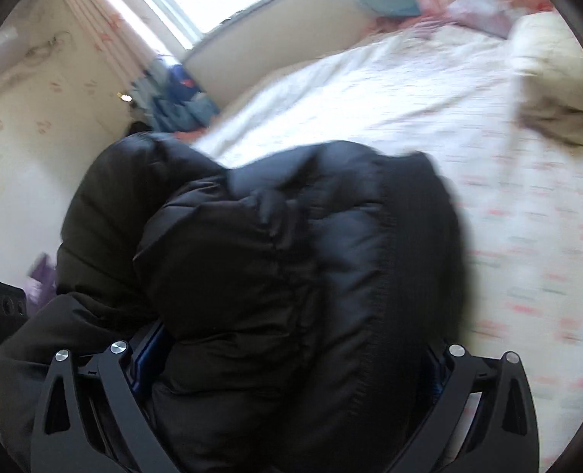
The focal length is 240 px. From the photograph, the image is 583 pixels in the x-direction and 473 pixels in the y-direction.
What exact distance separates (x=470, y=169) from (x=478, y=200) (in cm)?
3.8

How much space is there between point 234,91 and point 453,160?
1.205 meters

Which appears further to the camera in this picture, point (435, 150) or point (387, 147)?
point (387, 147)

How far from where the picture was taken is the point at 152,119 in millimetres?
1025

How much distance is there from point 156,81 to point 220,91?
0.358 meters

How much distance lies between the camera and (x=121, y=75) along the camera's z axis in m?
0.882

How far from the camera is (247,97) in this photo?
105.6 centimetres

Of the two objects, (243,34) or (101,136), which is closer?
(243,34)

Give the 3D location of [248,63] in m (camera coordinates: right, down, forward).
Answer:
(-0.214, -0.883, 0.944)

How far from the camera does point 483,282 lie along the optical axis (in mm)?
111

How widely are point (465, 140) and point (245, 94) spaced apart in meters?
1.151

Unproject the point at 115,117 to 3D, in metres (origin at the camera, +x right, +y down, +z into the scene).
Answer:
(-1.154, -0.782, 1.073)

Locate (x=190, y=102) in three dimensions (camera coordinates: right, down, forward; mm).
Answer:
(-510, -681, 972)

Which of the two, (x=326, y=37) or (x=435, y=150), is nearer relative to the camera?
(x=435, y=150)

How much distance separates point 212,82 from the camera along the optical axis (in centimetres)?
99.7

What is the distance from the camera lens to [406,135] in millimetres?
239

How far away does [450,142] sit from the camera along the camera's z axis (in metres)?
0.192

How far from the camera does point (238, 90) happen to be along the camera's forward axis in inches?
41.29

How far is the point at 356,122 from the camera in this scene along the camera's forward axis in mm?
325

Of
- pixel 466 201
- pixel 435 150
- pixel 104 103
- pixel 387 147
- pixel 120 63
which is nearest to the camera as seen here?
pixel 466 201

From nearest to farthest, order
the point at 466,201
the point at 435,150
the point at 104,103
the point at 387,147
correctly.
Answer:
the point at 466,201
the point at 435,150
the point at 387,147
the point at 104,103

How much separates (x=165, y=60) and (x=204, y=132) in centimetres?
46.5

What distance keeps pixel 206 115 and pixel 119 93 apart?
687 mm
